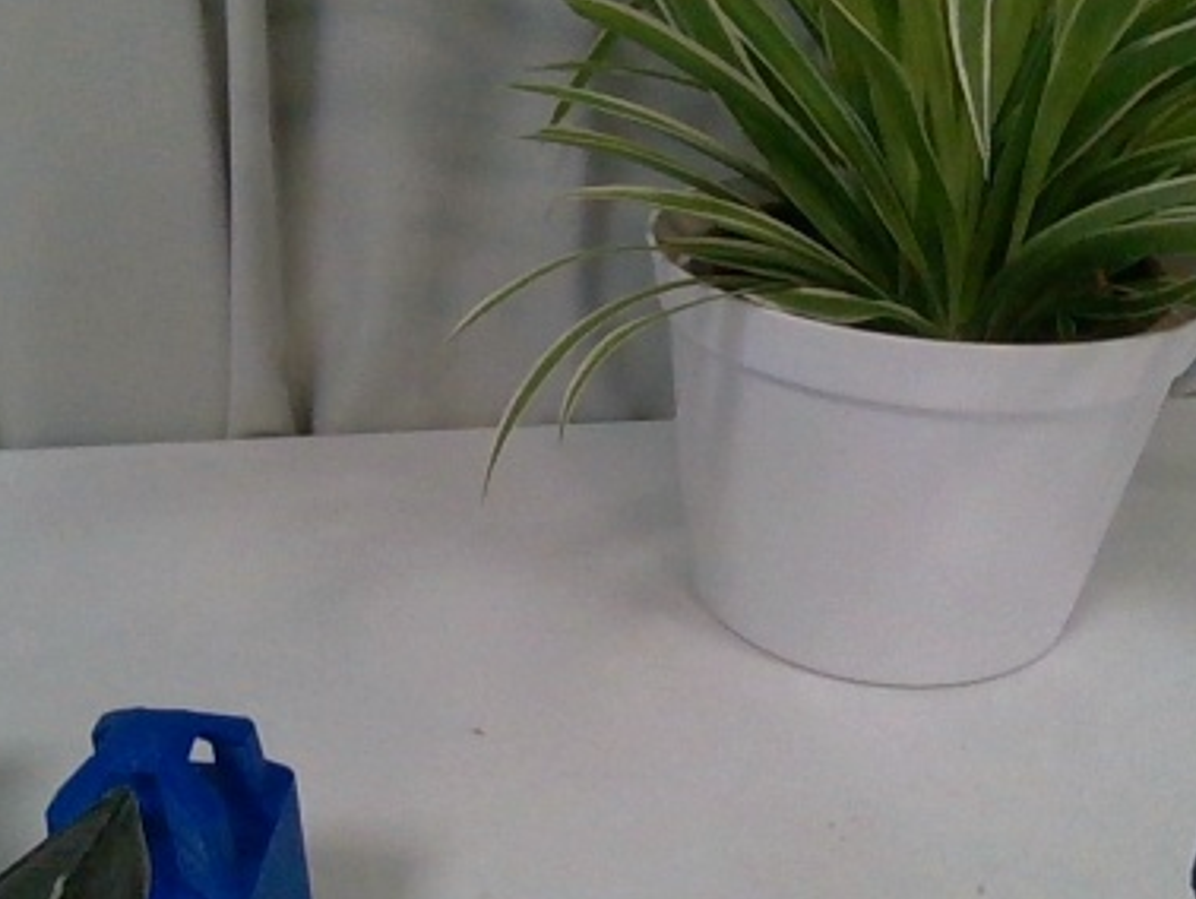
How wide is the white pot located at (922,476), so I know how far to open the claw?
Roughly 14.1 centimeters.
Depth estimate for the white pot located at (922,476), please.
About 36.9 centimeters from the camera.
